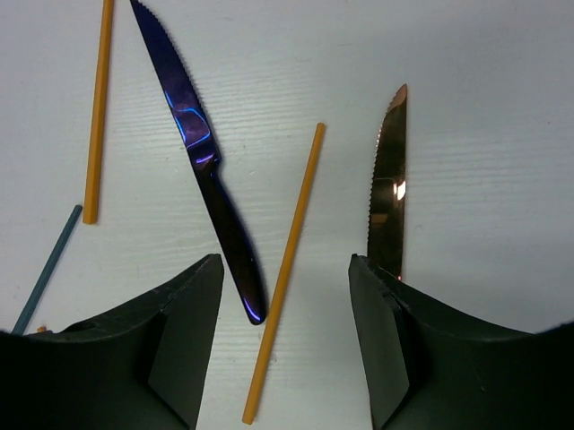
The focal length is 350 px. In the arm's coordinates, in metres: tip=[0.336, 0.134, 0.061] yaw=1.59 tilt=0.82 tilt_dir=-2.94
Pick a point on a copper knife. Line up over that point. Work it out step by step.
Copper knife: at (390, 188)
Going straight down, the gripper lands at: (305, 244)
Offset right in the picture ≈ 0.048 m
Offset up in the picture ≈ 0.032 m
Picture right, in the arm's axes = (cos(yaw), sin(yaw)) = (cos(1.59), sin(1.59)) = (-0.019, 1.000)
Picture up, in the arm's axes = (-sin(yaw), cos(yaw)) = (-1.000, -0.019)
Move = offset right · picture right + offset up · picture up = 0.048 · (-0.019, 1.000) + 0.032 · (-1.000, -0.019) = (-0.033, 0.047) m
New position = tip + move = (0.336, 0.134) + (-0.033, 0.047) = (0.303, 0.181) m
Distance to move = √((-0.033)² + 0.047²) = 0.057 m
Lined up before moving (within 0.02 m)? 0.057 ≥ 0.02, so no
